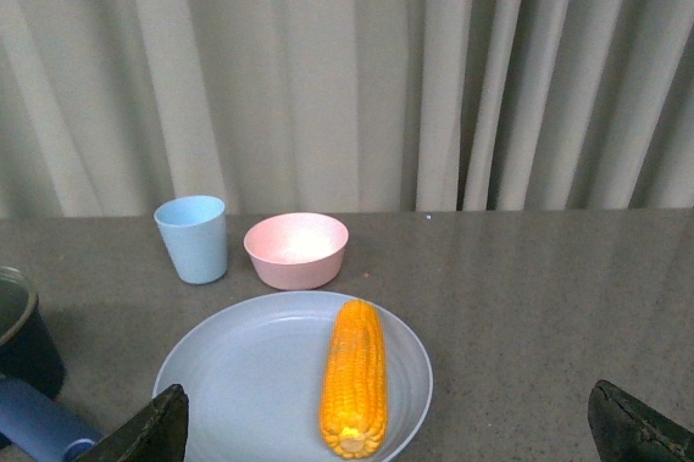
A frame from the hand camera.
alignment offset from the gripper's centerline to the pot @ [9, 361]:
Left by 26.0 centimetres; down by 15.8 centimetres.
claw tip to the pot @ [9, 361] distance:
36.8 centimetres.
